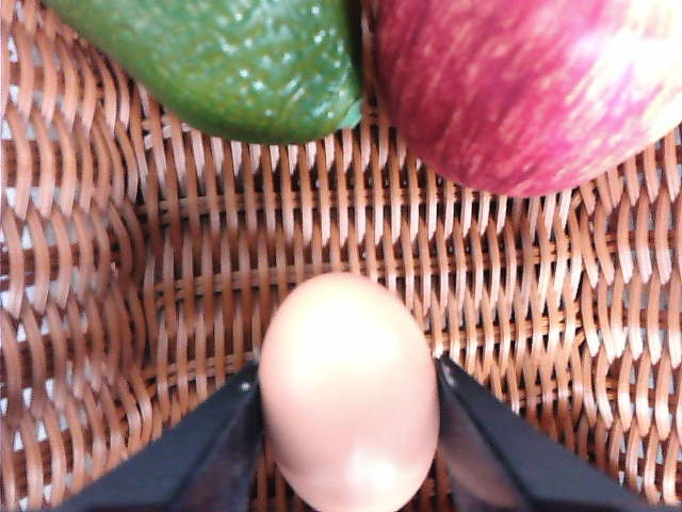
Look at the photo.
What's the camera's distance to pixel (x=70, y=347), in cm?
Pixel (x=70, y=347) sits about 11 cm away.
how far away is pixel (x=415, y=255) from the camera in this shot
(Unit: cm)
Roughly 14 cm from the viewpoint.
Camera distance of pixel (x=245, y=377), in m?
It's 0.11 m away.
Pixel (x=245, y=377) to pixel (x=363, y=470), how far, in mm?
That's roughly 34 mm.
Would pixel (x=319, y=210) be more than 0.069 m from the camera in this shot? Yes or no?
Yes.
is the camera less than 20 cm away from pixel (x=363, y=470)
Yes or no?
Yes.
